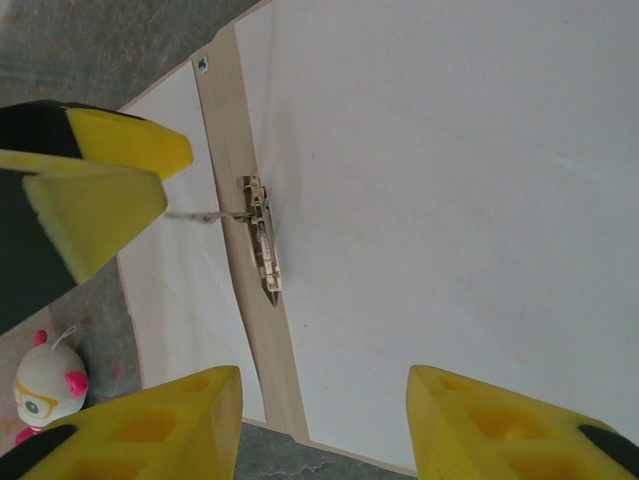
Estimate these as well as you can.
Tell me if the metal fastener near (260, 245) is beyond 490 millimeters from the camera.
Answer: No
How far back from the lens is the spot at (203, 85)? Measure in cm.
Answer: 30.4
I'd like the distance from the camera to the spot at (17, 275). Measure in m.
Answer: 0.115
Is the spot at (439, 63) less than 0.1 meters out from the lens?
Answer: No
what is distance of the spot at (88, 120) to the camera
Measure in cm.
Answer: 19.0
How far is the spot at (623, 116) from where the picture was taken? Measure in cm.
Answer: 14.8
